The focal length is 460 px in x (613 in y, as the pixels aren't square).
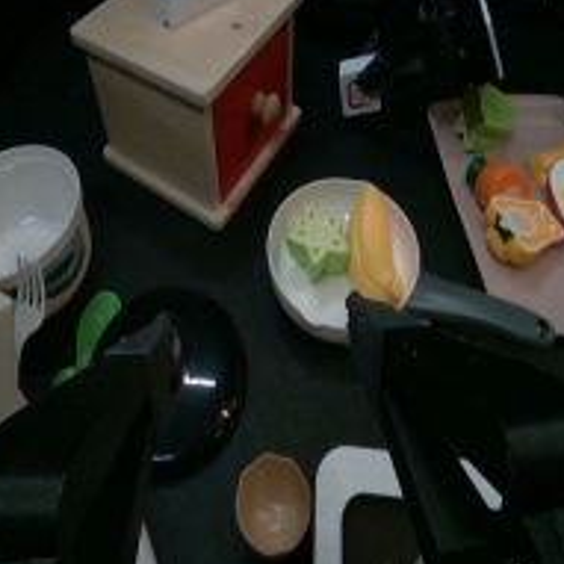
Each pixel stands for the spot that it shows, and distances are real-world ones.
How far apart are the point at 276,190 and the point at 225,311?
0.401ft

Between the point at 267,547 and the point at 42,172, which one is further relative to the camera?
the point at 42,172

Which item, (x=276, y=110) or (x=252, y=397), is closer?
(x=252, y=397)

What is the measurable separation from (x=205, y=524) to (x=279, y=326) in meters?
0.122

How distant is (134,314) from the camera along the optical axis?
0.347 meters

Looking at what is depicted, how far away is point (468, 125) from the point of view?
46.1cm

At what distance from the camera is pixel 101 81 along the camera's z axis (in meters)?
0.396

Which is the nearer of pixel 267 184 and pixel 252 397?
pixel 252 397

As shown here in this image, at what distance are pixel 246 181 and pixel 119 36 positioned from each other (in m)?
0.144

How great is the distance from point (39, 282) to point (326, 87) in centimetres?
36.0

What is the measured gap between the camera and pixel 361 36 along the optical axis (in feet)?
1.879

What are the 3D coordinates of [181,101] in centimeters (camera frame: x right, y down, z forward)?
(-7.8, -10.5, 35.2)

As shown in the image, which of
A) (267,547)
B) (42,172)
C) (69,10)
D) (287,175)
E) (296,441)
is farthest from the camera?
(69,10)

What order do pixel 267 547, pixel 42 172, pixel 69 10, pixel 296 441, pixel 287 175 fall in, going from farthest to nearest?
pixel 69 10 > pixel 287 175 > pixel 42 172 > pixel 296 441 > pixel 267 547

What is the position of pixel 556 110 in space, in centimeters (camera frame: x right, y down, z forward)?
(28.6, -13.5, 49.3)

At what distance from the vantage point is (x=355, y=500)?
0.878 feet

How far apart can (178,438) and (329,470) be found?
0.100 m

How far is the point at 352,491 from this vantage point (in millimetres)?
267

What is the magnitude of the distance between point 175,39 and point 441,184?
26.2 centimetres

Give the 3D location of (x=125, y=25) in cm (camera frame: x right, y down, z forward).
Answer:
(-13.3, -16.4, 37.8)

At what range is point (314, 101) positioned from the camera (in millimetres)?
509

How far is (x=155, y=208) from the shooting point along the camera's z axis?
426mm

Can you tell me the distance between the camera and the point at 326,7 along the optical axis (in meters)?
0.571
